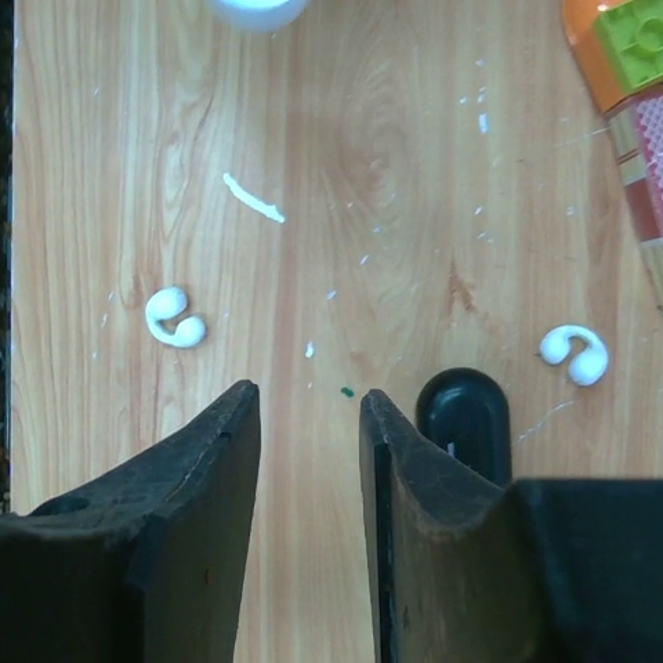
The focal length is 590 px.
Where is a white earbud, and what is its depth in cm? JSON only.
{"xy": [587, 366], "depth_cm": 24.7}
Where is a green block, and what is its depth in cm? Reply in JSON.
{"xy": [660, 35], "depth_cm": 22.7}
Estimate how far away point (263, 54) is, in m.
0.26
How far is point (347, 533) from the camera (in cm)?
26.6
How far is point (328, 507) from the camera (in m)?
0.27
